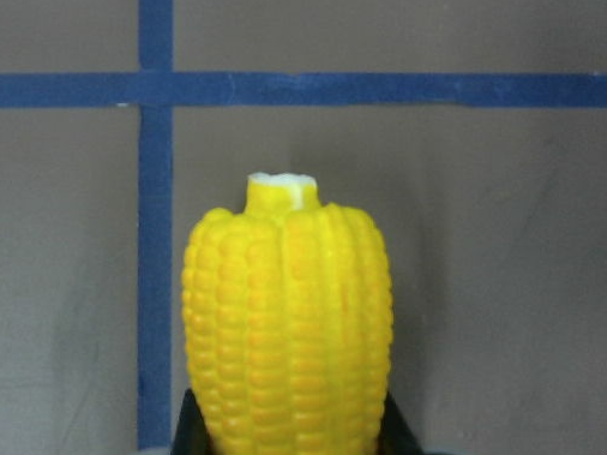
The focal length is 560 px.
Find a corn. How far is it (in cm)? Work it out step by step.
Location: (286, 297)
Opposite edges: (186, 339), (391, 339)
Apparent span = 391 - 186 = 205 px
True span ≈ 4.6 cm
Depth = focal length × true span / apparent span = 560 × 4.6 / 205 = 12.6 cm
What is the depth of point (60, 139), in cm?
16.2
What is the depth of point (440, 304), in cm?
16.5
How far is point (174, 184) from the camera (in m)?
0.163
